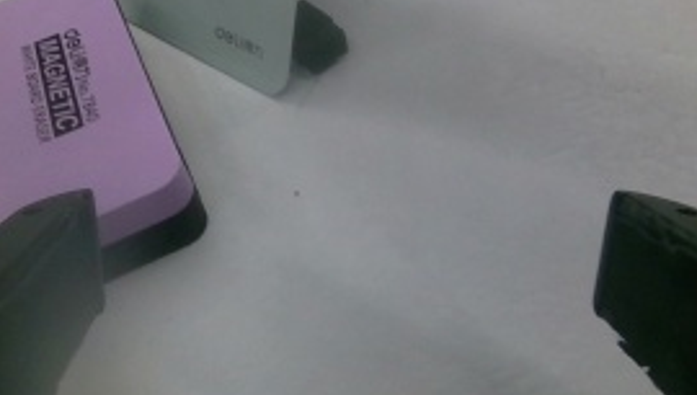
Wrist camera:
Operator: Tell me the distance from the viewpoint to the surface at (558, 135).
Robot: The distance between the lens and the surface at (558, 135) is 170mm.
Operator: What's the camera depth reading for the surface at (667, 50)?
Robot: The camera sees the surface at (667, 50) at a depth of 186mm.
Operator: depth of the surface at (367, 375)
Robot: Along the camera's viewing axis, the surface at (367, 375) is 134mm out.
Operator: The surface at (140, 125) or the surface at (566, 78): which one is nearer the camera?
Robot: For the surface at (140, 125) versus the surface at (566, 78), closer to the camera is the surface at (140, 125).
